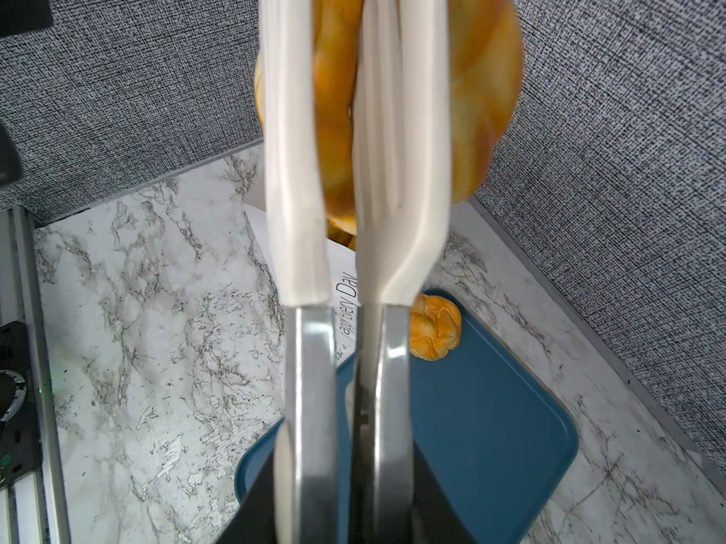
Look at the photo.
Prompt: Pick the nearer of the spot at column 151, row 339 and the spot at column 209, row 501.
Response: the spot at column 209, row 501

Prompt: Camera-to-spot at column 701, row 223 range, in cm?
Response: 35.9 centimetres

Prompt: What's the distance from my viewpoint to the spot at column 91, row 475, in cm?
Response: 36.6 centimetres

